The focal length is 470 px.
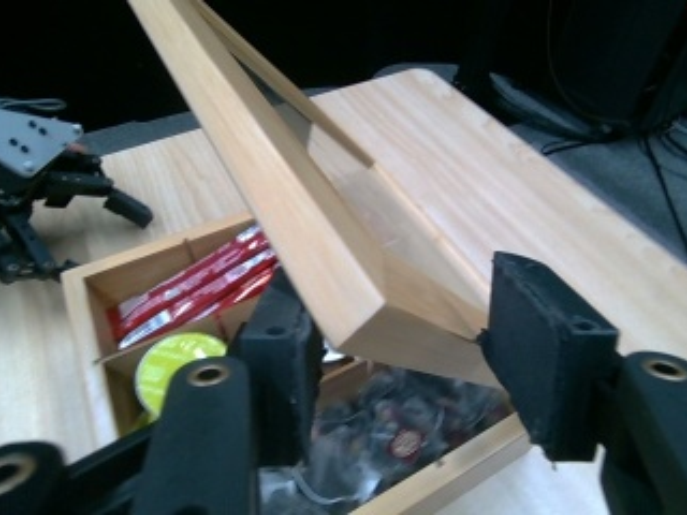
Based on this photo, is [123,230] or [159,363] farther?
[123,230]

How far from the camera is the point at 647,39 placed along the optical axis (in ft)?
4.228

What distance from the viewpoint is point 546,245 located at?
16.66 inches

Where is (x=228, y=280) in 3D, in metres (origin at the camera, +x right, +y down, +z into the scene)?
(-0.077, 0.015, 0.319)

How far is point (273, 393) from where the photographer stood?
2.91 inches

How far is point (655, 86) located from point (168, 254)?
64.54 inches

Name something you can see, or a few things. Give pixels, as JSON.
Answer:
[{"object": "tilted lid", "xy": [267, 183]}]

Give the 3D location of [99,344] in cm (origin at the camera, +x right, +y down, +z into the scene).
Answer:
(-14.3, 5.1, 28.0)

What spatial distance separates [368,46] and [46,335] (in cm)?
144.1

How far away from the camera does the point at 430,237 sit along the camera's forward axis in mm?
323

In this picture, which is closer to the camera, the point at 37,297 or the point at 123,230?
the point at 37,297

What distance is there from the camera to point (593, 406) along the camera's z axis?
0.072 metres

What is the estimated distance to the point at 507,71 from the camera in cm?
165.7

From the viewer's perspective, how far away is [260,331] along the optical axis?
7.4 centimetres

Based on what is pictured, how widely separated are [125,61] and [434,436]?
1.309m

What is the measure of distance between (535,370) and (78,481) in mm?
69

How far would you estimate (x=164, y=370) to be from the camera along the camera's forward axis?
26.6cm
